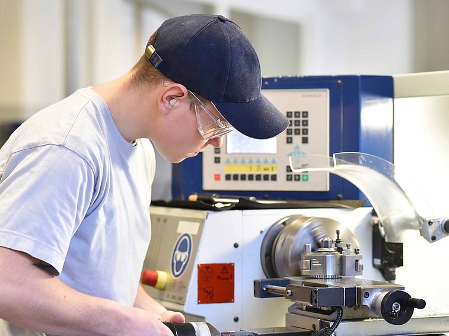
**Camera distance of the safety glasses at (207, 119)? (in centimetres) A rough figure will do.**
210cm

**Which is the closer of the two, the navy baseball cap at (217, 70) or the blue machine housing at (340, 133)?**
the navy baseball cap

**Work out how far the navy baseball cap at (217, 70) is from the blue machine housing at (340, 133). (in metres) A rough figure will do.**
0.77m

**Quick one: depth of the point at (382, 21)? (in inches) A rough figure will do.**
123in

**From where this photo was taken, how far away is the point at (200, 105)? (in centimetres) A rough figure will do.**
208cm

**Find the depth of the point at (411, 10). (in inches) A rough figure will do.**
122in

